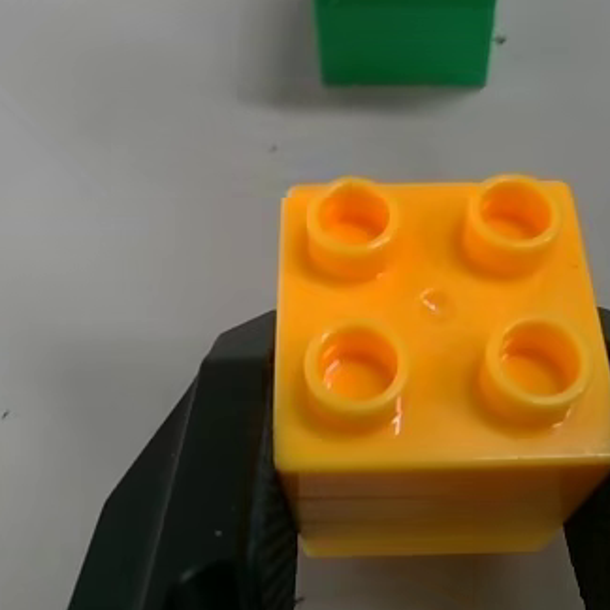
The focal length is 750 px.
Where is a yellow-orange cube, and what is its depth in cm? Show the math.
Pixel: (447, 420)
Edge pixels: (276, 369), (607, 361)
Size in pixels = sqrt((607 - 276)^2 + (369 - 361)^2) = 331 px
Real size ≈ 3.3 cm
Distance from the camera = focal length * real size / size in pixels = 750 * 3.3 / 331 = 7.5 cm
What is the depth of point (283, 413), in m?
0.07
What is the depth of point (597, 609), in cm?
8.0
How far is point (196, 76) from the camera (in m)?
0.15
